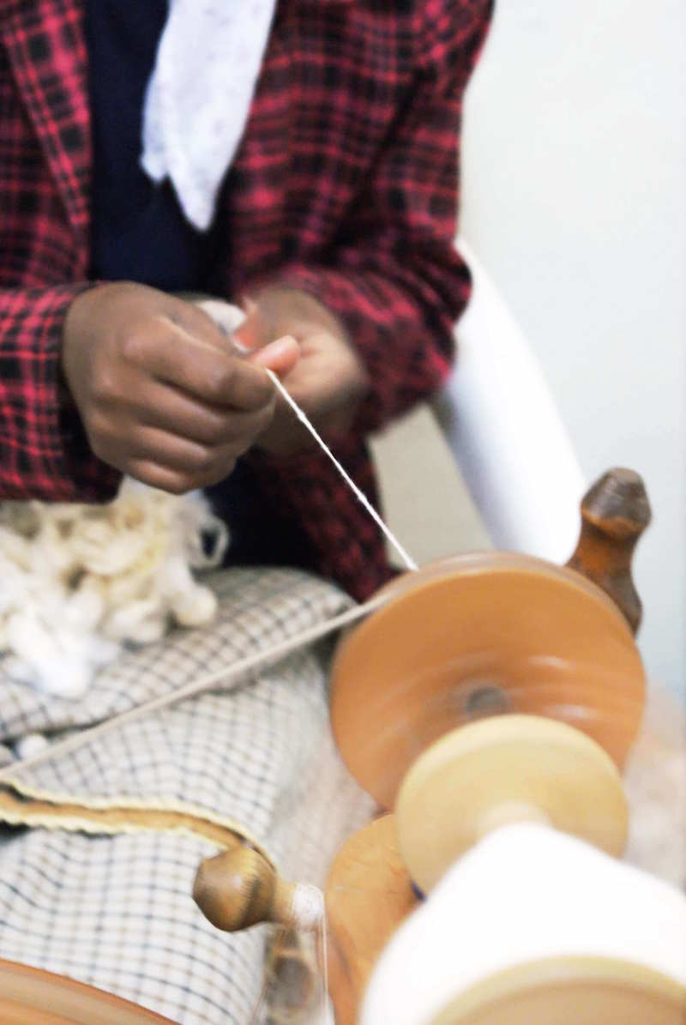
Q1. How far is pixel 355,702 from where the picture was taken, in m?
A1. 0.570 metres

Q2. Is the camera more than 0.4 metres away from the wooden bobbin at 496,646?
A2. yes

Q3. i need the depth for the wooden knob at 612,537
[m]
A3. 0.657 metres

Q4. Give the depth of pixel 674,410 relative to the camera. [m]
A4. 0.923 metres

